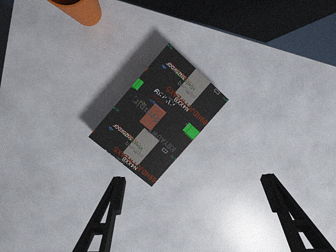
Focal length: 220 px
Q1. Must the end effector translate rightward to align with the book at pixel [159, 116]?
A1. no

Q2. How much more must the gripper move forward for its fingers to be level with the book at pixel [159, 116]?
A2. 24 cm

